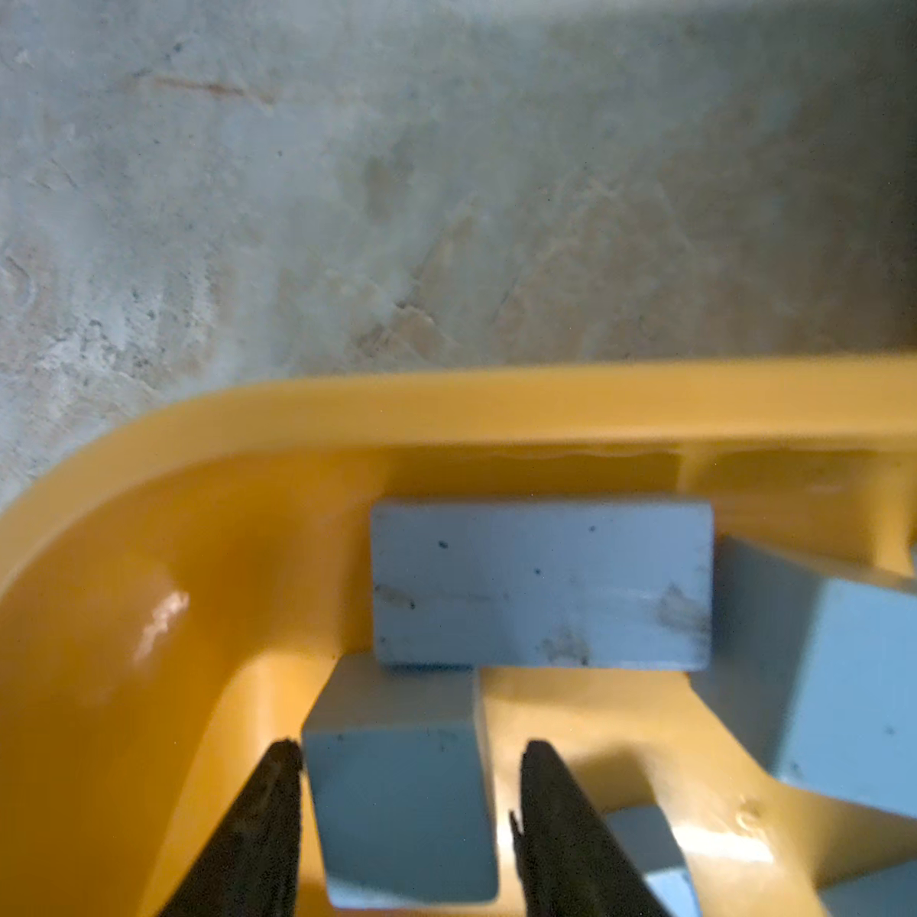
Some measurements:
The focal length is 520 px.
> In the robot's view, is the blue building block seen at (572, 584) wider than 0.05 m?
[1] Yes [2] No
[2]
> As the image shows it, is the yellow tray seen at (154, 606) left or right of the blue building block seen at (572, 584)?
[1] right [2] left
[2]
